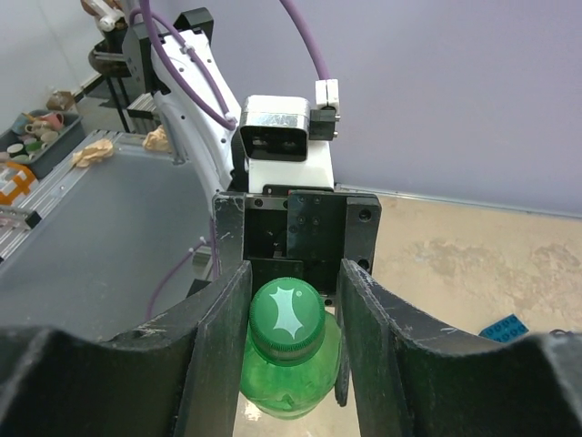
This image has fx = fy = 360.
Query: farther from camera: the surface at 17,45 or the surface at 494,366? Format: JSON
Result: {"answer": "surface at 17,45"}
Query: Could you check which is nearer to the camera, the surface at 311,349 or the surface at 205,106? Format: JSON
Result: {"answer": "surface at 311,349"}
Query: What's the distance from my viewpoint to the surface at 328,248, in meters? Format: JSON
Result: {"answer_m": 0.250}
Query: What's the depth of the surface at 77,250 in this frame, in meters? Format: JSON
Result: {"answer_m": 0.681}
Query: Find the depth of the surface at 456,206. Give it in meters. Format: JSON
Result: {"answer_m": 0.739}
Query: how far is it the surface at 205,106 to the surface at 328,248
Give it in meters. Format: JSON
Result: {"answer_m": 0.225}
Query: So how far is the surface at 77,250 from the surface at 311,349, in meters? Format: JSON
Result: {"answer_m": 0.697}
